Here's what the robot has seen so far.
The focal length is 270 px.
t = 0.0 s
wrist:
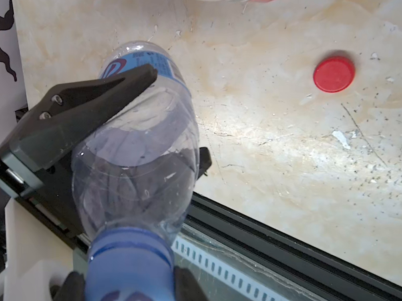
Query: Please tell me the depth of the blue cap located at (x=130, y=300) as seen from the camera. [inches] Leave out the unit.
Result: 3.3
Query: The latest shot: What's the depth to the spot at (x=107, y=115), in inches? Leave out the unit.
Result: 5.3
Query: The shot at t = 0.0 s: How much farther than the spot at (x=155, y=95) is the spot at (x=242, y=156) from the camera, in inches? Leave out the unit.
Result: 8.9
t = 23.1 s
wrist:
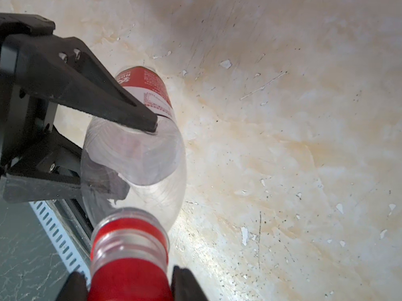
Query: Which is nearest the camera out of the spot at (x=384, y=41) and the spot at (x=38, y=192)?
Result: spot at (x=38, y=192)
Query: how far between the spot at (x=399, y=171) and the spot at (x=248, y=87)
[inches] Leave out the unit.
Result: 6.6
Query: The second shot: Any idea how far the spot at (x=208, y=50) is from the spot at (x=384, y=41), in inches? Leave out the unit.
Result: 7.1
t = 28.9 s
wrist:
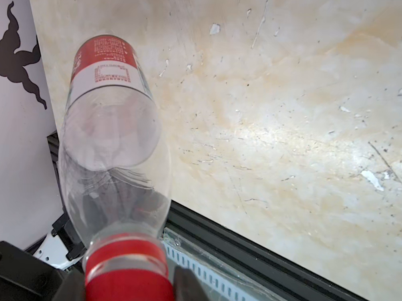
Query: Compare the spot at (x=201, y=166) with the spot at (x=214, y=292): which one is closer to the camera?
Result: spot at (x=201, y=166)
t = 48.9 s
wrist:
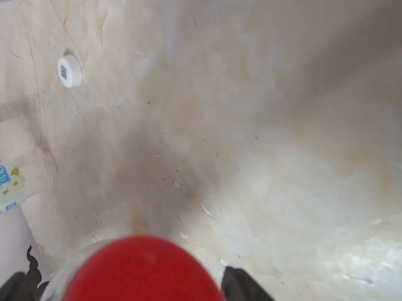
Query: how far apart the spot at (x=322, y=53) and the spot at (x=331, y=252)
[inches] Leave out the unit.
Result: 3.5
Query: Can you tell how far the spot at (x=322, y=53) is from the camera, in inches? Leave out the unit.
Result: 4.9
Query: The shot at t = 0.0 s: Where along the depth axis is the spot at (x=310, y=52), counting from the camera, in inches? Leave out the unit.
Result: 11.9
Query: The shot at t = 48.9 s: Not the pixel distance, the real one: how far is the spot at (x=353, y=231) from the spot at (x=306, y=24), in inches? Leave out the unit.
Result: 3.4
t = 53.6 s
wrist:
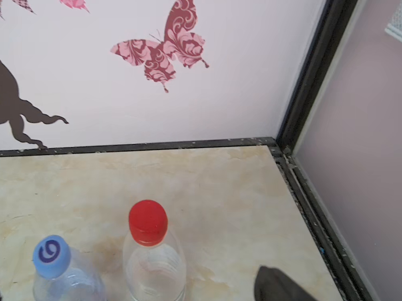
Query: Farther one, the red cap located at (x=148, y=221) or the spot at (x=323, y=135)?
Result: spot at (x=323, y=135)
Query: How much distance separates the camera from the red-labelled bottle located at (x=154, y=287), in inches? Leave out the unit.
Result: 10.2
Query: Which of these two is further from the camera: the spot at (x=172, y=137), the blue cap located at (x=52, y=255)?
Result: spot at (x=172, y=137)
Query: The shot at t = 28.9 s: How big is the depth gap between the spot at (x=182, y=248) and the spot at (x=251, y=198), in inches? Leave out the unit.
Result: 4.6
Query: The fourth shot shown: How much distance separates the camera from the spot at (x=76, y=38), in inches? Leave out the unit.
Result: 8.9
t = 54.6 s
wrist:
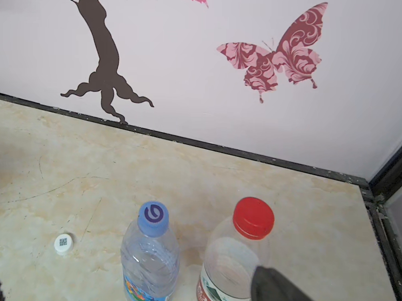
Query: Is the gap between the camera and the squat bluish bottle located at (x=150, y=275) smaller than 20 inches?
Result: Yes
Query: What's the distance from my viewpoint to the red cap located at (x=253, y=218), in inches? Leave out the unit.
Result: 10.1
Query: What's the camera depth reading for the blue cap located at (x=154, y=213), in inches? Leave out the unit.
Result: 10.8
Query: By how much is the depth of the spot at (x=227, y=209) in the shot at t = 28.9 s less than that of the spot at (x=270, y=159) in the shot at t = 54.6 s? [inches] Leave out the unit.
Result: 10.0
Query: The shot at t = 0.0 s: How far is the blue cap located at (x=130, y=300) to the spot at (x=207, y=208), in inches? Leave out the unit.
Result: 14.1
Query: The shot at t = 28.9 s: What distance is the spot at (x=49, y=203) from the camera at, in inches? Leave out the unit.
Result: 29.0
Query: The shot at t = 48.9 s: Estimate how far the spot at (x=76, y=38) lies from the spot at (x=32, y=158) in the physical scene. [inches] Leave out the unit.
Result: 8.4
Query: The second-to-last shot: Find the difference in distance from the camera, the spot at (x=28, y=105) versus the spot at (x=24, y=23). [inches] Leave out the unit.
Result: 3.9
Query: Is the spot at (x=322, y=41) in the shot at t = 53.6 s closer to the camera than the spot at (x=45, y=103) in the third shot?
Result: Yes
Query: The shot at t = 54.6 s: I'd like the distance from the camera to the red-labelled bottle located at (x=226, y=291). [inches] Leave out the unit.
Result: 12.2
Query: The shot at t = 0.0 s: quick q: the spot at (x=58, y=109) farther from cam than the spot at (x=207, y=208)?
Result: No
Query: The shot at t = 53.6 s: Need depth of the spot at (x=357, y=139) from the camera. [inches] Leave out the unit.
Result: 20.1
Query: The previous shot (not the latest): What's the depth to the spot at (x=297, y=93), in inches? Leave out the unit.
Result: 23.3
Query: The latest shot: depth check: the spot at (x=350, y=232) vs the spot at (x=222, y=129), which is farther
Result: spot at (x=222, y=129)
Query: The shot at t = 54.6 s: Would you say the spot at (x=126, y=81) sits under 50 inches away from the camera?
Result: Yes
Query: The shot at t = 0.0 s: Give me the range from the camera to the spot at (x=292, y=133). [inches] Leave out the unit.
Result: 13.4
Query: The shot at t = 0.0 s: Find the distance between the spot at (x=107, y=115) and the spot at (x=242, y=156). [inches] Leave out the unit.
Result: 10.3
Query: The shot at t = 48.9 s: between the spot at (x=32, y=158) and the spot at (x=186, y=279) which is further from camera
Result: spot at (x=32, y=158)
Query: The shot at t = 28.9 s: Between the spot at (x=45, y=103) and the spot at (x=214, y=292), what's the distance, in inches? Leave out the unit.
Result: 22.6
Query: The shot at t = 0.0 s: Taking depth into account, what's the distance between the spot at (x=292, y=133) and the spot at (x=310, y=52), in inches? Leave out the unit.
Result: 3.3
